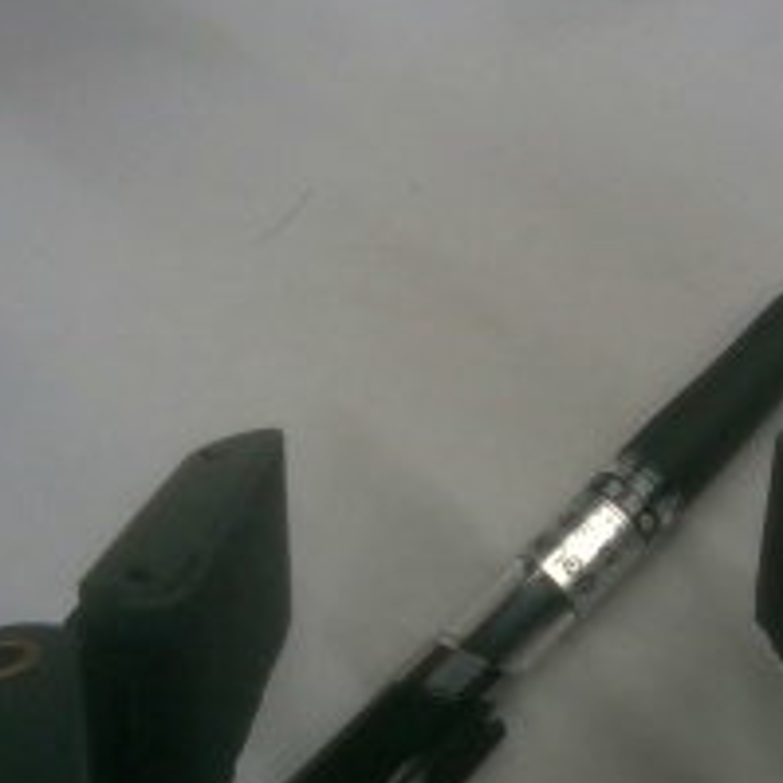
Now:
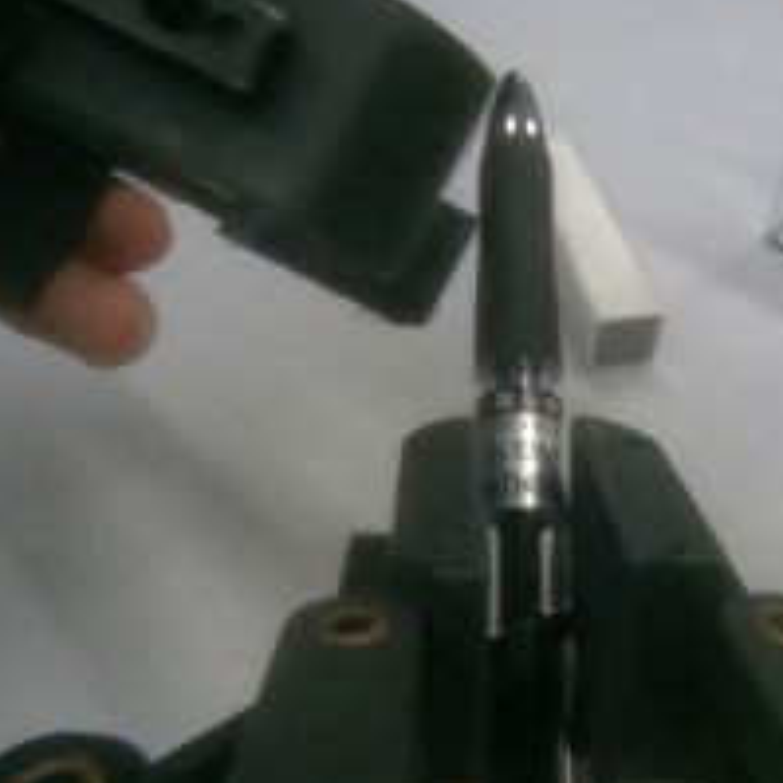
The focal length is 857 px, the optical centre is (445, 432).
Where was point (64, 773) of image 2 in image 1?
on the gripper
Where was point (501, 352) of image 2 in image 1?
moved
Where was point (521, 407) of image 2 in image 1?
moved
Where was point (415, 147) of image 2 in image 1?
moved
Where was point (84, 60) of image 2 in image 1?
moved
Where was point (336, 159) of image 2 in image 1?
moved
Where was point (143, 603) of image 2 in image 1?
[7, 318]
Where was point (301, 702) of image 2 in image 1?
on the gripper
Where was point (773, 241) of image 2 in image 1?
out of view
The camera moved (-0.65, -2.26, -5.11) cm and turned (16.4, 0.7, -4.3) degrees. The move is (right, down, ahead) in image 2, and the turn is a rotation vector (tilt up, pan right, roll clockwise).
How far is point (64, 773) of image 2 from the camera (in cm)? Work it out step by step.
Same point in image 1: it moves with the camera, so can't triangulate
Estimated depth ≈ 5.7 cm
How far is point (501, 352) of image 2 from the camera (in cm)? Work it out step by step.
Same point in image 1: it moved, so can't triangulate
Estimated depth ≈ 10.3 cm
